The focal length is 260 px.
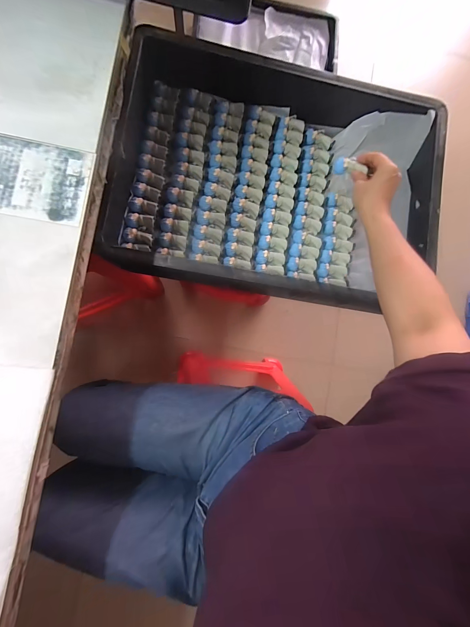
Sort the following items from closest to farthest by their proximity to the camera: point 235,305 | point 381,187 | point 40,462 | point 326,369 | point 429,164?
point 40,462
point 381,187
point 429,164
point 235,305
point 326,369

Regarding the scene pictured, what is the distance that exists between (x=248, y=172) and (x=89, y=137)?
319mm

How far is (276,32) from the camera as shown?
107.9cm

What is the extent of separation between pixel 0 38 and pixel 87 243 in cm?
22.1

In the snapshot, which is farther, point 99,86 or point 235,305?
point 235,305

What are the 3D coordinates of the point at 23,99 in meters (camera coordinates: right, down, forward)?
(-0.217, -0.219, 0.263)

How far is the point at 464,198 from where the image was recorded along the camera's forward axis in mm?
1209

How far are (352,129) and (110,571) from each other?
34.74 inches

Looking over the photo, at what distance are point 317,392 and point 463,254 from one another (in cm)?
98.1

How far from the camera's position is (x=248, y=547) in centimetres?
27.4

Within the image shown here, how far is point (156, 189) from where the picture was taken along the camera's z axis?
18.99 inches

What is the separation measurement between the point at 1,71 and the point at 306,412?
57.6cm

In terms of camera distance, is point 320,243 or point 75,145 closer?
point 75,145

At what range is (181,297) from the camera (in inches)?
40.83

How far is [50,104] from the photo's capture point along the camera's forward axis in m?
0.265

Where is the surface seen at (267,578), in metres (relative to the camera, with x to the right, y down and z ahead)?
(0.033, 0.269, 0.259)

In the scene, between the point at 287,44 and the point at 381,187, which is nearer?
the point at 381,187

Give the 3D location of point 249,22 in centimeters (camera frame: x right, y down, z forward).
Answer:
(5.8, -120.2, 105.9)

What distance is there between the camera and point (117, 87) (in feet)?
0.936

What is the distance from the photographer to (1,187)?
252 millimetres

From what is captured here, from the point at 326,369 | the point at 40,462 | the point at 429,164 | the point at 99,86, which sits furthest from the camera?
the point at 326,369

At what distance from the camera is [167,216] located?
0.491 metres

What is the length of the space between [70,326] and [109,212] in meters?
0.240
